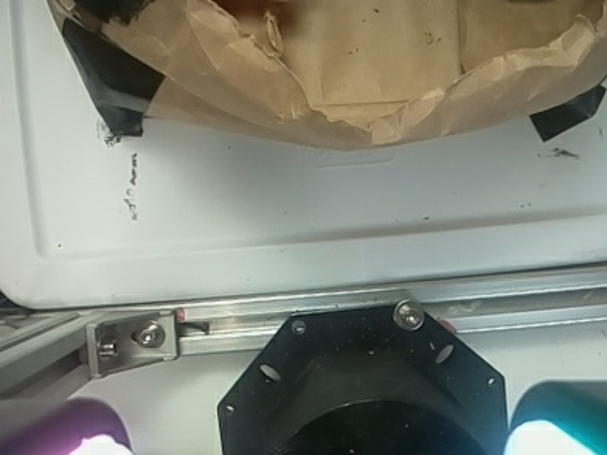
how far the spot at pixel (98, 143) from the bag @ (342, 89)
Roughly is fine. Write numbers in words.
one hundred forty-seven millimetres

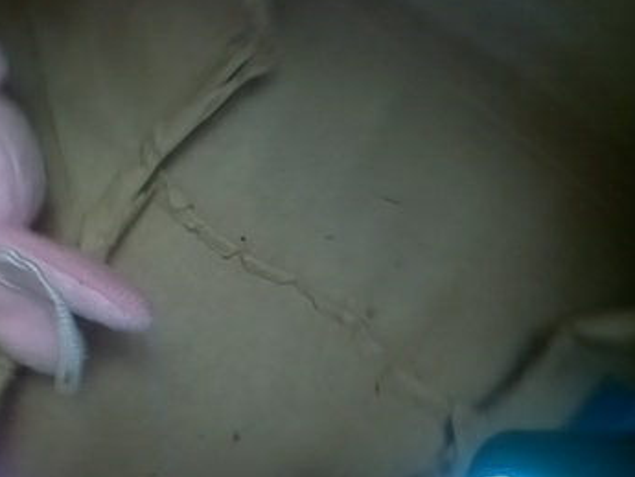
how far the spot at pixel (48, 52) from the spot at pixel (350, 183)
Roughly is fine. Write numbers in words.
seventy-nine millimetres

